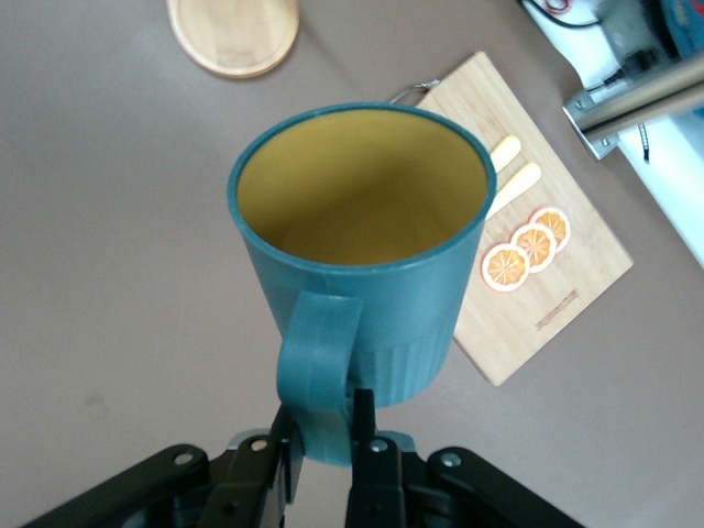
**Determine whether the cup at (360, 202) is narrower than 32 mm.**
No.

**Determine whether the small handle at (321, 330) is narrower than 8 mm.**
No.

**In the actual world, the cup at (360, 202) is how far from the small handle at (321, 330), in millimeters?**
90 mm.

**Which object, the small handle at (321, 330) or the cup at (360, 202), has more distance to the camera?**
The cup.

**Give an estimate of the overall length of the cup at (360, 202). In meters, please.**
0.121 m.

